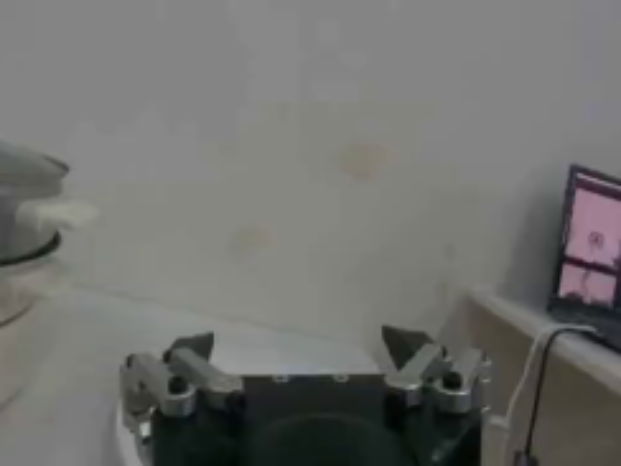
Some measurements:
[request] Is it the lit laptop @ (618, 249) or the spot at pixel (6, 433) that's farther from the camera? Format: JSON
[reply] {"estimate": "lit laptop @ (618, 249)"}
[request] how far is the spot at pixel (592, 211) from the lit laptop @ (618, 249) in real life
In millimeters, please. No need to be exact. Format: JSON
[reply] {"estimate_mm": 83}
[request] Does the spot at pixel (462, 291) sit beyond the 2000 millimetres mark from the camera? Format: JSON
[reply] {"estimate": false}
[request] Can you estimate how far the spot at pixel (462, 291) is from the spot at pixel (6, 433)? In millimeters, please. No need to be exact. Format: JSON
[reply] {"estimate_mm": 709}
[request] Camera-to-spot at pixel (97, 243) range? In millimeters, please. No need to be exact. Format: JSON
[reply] {"estimate_mm": 643}
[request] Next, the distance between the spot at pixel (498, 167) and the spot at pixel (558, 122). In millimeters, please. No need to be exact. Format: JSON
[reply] {"estimate_mm": 139}
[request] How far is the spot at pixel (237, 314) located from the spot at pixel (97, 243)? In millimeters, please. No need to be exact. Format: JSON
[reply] {"estimate_mm": 257}
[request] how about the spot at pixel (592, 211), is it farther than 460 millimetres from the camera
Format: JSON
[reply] {"estimate": true}
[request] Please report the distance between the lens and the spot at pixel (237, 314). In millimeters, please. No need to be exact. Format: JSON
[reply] {"estimate_mm": 702}
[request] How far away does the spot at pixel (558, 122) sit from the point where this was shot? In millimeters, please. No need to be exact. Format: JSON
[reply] {"estimate_mm": 769}
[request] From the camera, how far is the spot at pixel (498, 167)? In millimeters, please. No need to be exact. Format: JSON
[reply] {"estimate_mm": 759}
